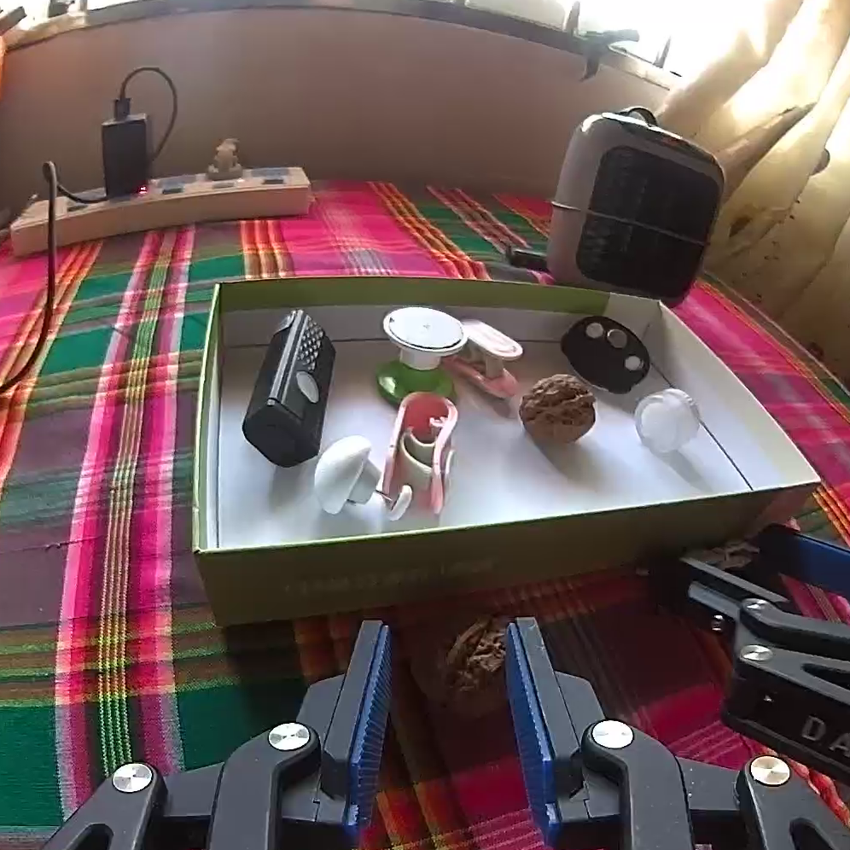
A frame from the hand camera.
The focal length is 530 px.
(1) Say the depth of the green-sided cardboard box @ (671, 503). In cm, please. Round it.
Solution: That's 15 cm.
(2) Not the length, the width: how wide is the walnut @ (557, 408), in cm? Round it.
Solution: Looks like 3 cm.
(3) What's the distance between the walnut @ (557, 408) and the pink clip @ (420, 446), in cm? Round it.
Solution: Just about 6 cm.
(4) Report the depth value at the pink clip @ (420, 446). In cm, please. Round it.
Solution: Close to 18 cm.
